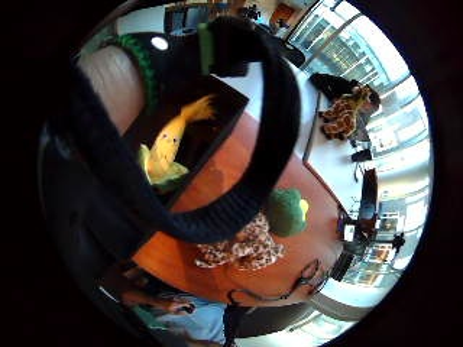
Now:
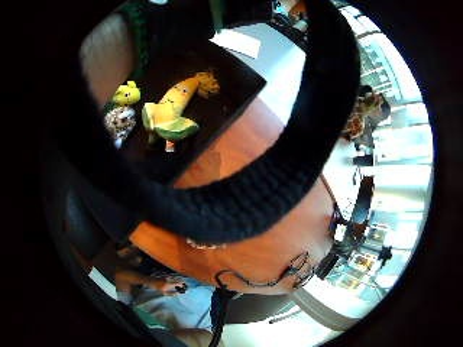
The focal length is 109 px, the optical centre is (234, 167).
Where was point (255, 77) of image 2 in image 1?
[239, 97]
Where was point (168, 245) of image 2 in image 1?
[175, 266]
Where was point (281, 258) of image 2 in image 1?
[292, 269]
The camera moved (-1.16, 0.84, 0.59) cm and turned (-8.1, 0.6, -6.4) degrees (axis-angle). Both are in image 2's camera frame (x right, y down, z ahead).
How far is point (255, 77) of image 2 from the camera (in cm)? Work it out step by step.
In image 1: (239, 97)
Lens distortion: too large to triangulate
Depth ≈ 17.8 cm
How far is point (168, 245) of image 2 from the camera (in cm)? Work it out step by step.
In image 1: (175, 266)
Lens distortion: too large to triangulate
Depth ≈ 24.7 cm
